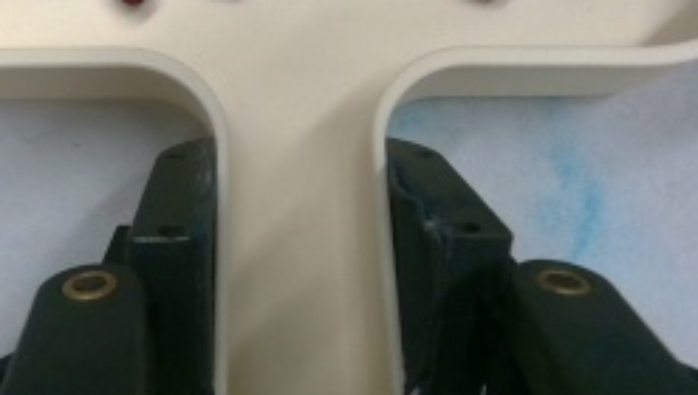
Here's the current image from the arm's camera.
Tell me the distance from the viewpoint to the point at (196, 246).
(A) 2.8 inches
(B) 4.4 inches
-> (A)
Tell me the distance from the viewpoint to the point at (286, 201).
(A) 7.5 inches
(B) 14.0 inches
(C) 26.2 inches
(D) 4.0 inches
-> (D)
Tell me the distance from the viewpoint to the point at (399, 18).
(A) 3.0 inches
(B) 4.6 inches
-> (B)
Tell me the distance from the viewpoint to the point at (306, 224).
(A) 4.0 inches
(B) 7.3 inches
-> (A)
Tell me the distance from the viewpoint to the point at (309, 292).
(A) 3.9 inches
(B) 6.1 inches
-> (A)
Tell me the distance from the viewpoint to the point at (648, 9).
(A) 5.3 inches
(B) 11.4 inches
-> (A)
